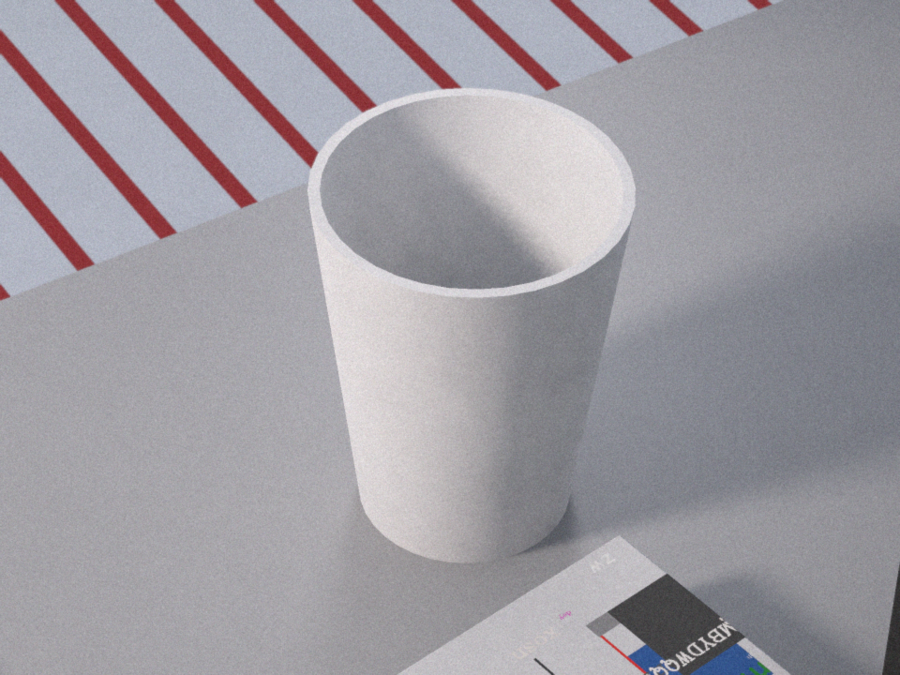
- the cup at (x=469, y=362) behind the spot at pixel (x=892, y=634) (depth): 10.3 centimeters
- the spot at pixel (x=59, y=300) depth (from camera): 90.6 centimeters
- the spot at pixel (x=466, y=487) camera depth: 80.7 centimeters
- camera depth of the spot at pixel (x=343, y=561): 83.1 centimeters
- camera range to the spot at pixel (x=613, y=318): 90.3 centimeters
- camera range to the spot at pixel (x=554, y=65): 211.2 centimeters
- the spot at pixel (x=320, y=301) range from camera: 90.7 centimeters
